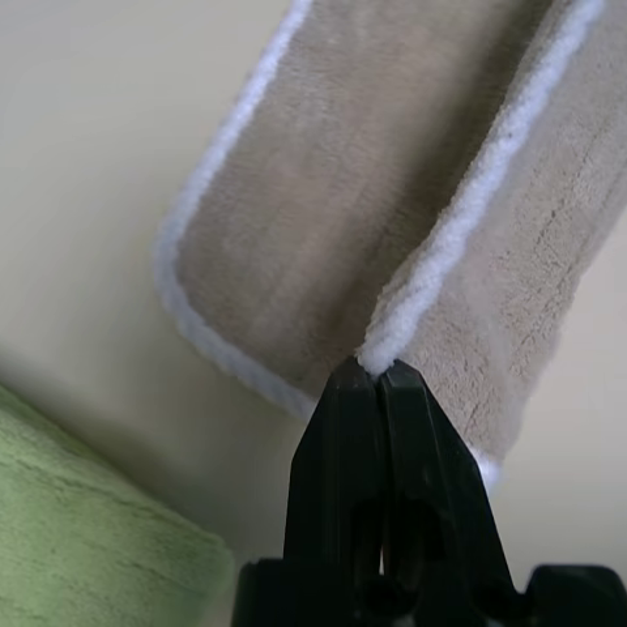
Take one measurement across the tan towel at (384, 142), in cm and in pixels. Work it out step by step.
Physical size ≈ 14.8 cm
Edges: (252, 76), (598, 249)
Size in pixels = √((598 − 252)² + (249 − 76)²) = 387 px
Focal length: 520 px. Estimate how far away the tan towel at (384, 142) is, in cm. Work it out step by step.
Depth = focal length × physical size ÷ size in pixels = 520 × 14.8 ÷ 387 = 19.9 cm
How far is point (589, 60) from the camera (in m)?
0.191
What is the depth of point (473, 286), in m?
0.167
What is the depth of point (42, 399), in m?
0.196
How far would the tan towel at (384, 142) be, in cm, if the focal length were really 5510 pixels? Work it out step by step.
Depth = focal length × physical size ÷ size in pixels = 5510 × 14.8 ÷ 387 = 210.7 cm
